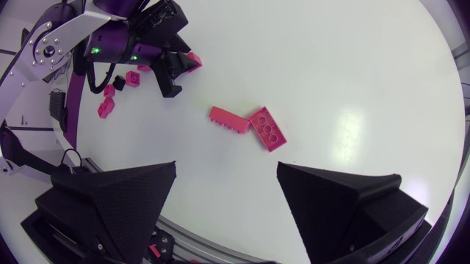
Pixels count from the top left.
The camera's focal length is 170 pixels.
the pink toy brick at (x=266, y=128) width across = 31 mm
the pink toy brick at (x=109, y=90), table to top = 22 mm
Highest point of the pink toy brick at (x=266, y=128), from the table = 22 mm
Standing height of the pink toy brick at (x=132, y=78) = 32 mm
